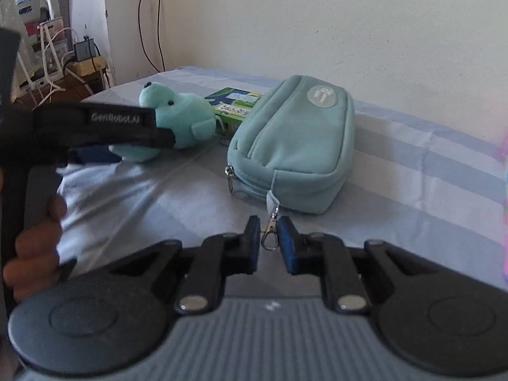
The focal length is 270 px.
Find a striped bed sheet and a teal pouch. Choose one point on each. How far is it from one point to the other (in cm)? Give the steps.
Striped bed sheet: at (424, 188), depth ≈ 22.5 cm
Teal pouch: at (290, 154), depth ≈ 20.7 cm
Difference in the image plane ≈ 13.4 cm
Depth difference = 22.5 - 20.7 = 1.8 cm
Straight-line distance = sqrt(difference in the image plane^2 + depth difference^2) = sqrt(13.4^2 + 1.8^2) = 13.5 cm
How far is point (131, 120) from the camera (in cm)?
15.3
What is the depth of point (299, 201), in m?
0.19
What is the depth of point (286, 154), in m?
0.21
